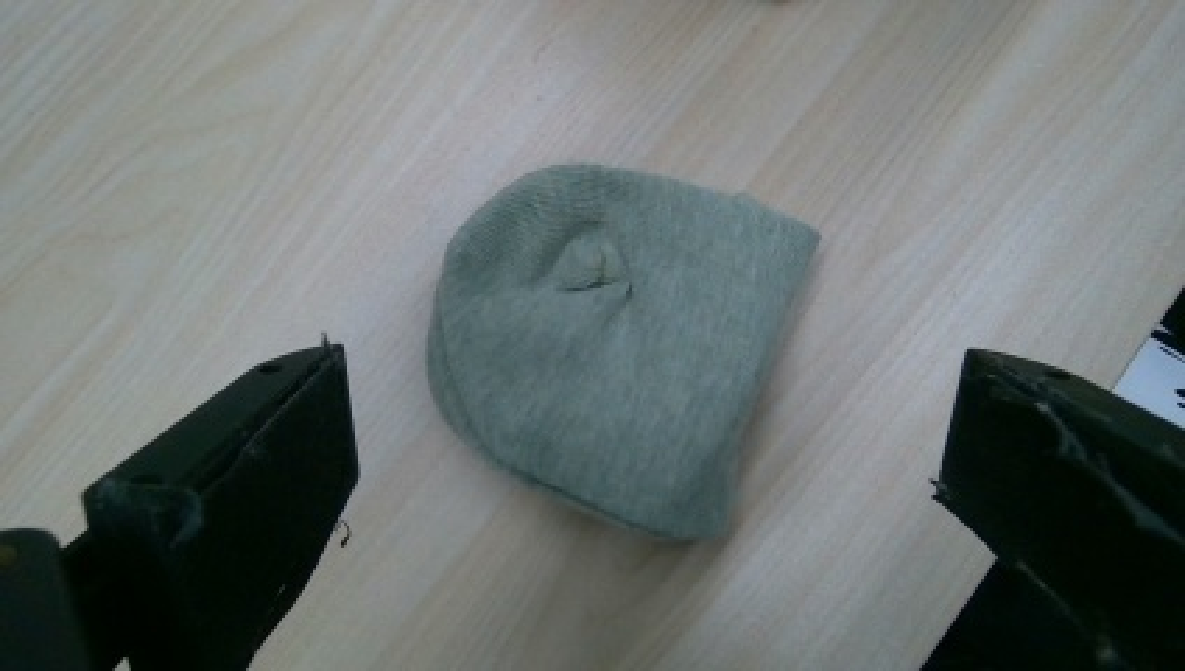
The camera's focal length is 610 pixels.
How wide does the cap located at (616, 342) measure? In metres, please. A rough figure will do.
0.08 metres.

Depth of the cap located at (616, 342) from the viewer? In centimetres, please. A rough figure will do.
14 centimetres.

